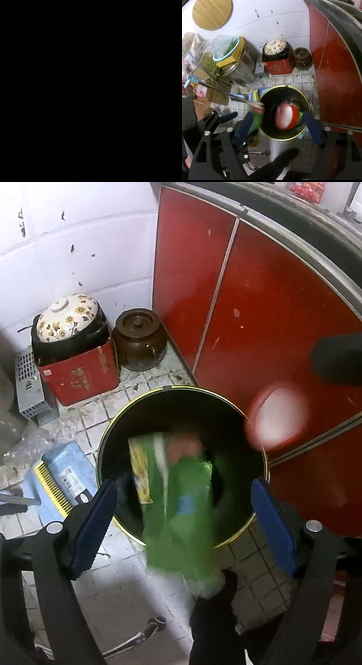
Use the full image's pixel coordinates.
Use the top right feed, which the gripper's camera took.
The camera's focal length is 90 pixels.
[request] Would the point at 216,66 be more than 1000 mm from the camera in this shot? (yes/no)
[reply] No
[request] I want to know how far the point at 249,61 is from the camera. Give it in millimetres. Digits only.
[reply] 868
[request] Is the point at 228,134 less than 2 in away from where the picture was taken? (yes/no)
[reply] No
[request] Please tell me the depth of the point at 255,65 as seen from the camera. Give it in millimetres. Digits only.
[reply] 953
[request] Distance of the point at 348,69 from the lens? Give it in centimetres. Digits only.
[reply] 16.7
